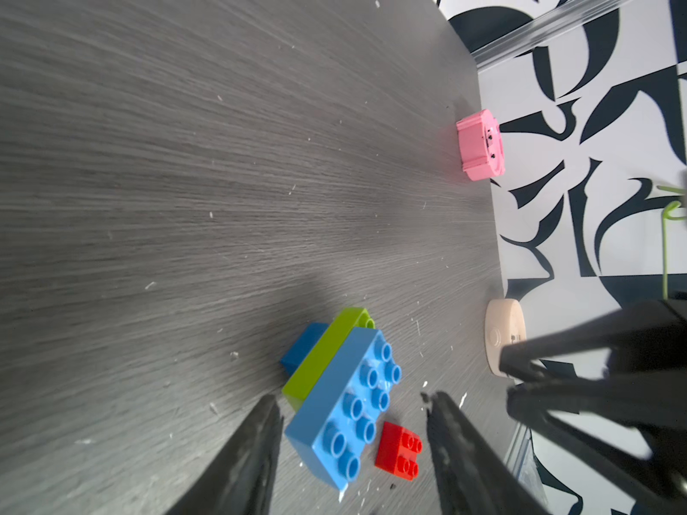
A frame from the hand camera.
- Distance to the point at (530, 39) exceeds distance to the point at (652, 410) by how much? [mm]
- by 475mm
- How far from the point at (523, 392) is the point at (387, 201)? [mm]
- roughly 198mm
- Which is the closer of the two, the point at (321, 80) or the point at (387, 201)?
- Going with the point at (321, 80).
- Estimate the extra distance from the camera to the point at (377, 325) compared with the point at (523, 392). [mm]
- Something like 132mm.
